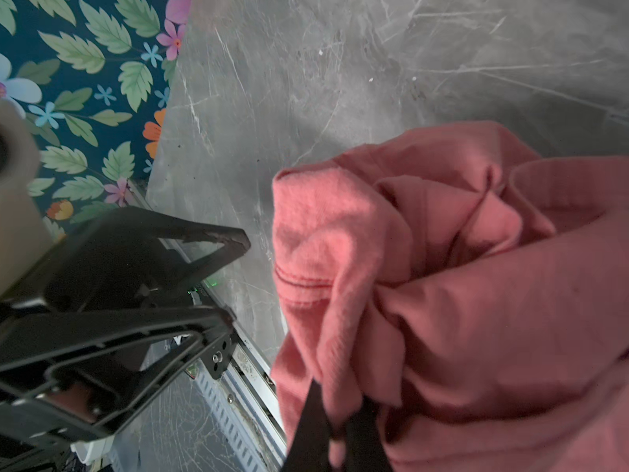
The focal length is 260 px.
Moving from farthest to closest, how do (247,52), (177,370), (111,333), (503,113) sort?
1. (247,52)
2. (503,113)
3. (177,370)
4. (111,333)

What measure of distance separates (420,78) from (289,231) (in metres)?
0.184

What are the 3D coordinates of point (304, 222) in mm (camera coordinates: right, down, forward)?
(-3, -4, 89)

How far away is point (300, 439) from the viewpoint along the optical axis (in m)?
0.064

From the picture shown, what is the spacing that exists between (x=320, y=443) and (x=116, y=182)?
2.137 feet

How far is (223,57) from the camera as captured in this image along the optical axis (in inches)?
14.23

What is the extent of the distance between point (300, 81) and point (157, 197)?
35.7 centimetres

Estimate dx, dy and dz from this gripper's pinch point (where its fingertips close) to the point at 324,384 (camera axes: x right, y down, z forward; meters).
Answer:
(-0.002, -0.011, -0.024)

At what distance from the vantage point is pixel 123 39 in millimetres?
455

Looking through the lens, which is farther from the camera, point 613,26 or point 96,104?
point 96,104

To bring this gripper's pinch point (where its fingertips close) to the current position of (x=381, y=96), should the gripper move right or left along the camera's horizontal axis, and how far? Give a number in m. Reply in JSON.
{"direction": "right", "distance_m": 0.053}

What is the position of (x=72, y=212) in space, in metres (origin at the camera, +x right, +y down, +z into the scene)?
(-0.455, -0.043, 0.530)

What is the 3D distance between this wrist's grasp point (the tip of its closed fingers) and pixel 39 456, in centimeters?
16.1

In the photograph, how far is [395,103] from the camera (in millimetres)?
213

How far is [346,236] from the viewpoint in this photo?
7.8 centimetres

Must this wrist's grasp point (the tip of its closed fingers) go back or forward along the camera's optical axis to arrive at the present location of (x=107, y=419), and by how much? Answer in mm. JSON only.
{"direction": "forward", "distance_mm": 38}

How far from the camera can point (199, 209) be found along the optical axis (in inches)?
16.07

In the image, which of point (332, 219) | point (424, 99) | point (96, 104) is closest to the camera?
point (332, 219)

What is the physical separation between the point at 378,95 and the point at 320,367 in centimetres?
21.6

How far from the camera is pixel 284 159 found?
0.295 metres

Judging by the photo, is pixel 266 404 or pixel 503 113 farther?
pixel 266 404

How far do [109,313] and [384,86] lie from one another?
0.233 m

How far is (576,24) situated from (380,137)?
13.1cm

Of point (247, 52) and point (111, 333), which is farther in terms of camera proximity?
point (247, 52)

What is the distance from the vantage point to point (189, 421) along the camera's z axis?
0.434 metres

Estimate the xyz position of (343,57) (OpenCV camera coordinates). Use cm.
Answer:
(2.9, -15.7, 24.3)

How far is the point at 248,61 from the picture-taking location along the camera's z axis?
1.080ft
